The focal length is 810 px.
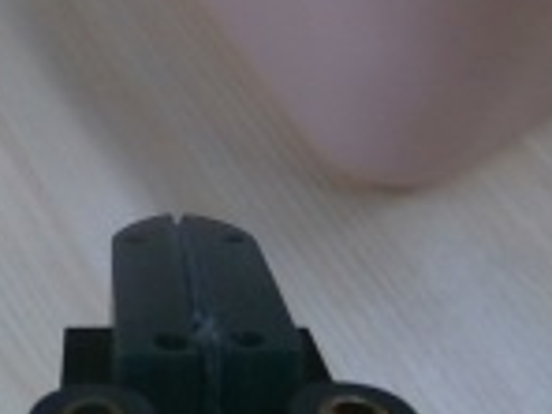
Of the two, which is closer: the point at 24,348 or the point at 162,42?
the point at 24,348

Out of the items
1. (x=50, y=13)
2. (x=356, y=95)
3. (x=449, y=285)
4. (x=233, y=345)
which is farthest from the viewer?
(x=50, y=13)

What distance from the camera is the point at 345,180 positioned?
0.615ft

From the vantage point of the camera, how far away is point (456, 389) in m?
0.172

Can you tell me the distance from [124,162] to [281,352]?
115 millimetres

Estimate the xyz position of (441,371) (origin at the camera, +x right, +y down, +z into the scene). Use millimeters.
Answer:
(32, 33, 174)

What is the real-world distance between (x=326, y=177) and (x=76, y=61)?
67 millimetres

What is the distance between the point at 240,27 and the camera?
188mm

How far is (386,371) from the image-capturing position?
0.570 ft

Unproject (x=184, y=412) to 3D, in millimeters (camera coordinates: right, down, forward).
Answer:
(-9, 20, 80)

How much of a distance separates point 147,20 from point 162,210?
50 mm

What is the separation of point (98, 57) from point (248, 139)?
4.3 centimetres

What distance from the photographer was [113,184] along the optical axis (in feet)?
0.610

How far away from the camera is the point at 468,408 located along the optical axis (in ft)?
0.562

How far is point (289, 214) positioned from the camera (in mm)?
185

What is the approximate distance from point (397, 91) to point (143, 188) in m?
0.064

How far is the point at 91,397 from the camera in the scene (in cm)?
7.2

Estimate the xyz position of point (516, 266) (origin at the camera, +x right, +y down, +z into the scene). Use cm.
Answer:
(4.8, 1.3, 18.0)

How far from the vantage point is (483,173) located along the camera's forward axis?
18.7cm

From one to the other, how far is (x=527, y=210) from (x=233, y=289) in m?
0.108

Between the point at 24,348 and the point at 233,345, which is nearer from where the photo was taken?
the point at 233,345

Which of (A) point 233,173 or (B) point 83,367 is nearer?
(B) point 83,367

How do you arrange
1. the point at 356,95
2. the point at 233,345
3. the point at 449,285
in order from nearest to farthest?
the point at 233,345
the point at 356,95
the point at 449,285
